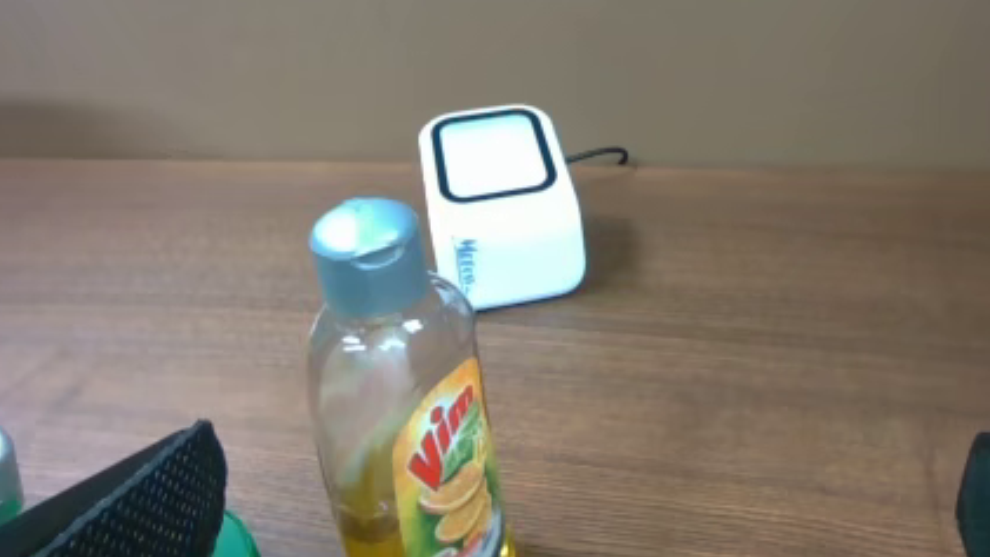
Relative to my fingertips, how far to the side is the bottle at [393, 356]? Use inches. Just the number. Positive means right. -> -2.4
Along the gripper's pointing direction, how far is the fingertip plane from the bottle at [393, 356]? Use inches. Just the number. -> 4.5
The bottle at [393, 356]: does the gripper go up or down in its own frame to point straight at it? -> down
